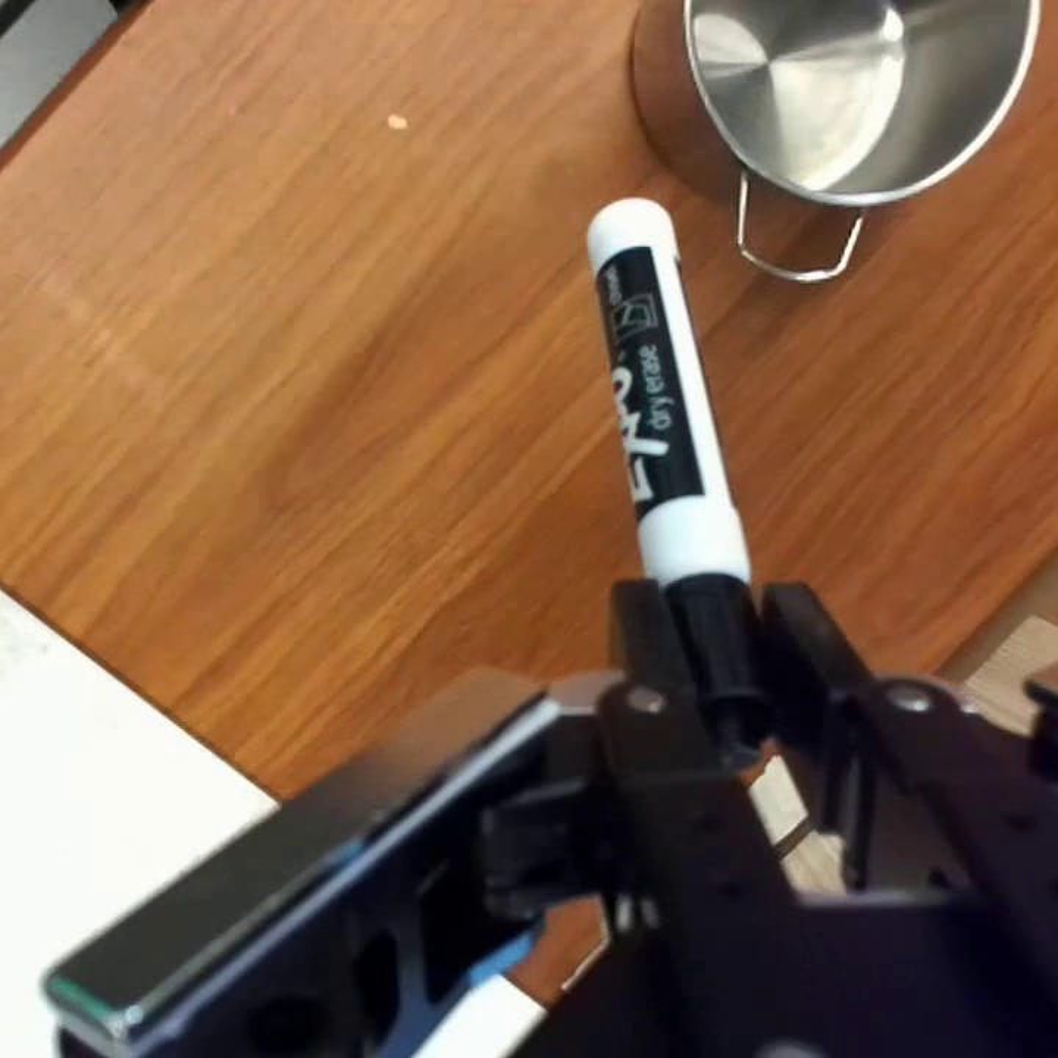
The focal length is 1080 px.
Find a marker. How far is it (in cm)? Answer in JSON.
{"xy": [681, 504], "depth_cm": 17.6}
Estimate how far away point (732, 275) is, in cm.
34.5
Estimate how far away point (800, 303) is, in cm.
35.0
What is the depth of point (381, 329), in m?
0.332
